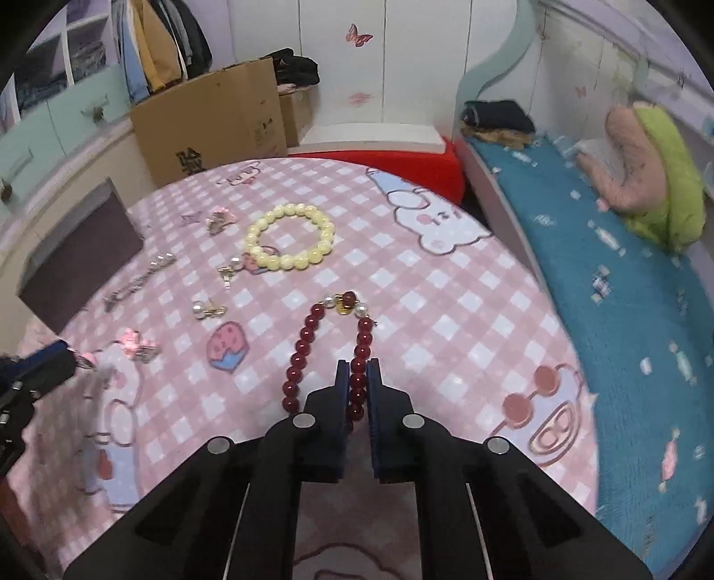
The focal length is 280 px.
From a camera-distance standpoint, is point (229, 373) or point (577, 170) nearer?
point (229, 373)

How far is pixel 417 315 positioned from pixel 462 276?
43 millimetres

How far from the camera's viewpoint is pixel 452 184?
44.36 inches

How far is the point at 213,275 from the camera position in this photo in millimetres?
175

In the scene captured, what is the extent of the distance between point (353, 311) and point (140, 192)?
3.417 ft

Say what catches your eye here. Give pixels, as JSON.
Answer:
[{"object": "dark red bead bracelet", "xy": [299, 353]}]

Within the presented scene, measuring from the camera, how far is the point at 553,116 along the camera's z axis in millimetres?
987

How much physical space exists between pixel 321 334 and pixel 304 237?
8.2 centimetres

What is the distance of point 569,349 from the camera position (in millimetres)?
128

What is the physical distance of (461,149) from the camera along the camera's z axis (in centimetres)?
110.6

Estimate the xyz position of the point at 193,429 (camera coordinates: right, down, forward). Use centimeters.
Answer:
(-8.6, 6.7, 11.2)

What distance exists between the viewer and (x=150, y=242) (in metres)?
0.209

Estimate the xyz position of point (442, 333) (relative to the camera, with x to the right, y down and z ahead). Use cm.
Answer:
(4.4, 1.8, 14.1)

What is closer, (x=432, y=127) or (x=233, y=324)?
(x=233, y=324)

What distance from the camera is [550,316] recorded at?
0.142m

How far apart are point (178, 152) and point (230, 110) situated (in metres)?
0.254

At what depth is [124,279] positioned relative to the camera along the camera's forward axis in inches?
7.11

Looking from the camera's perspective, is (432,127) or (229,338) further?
(432,127)
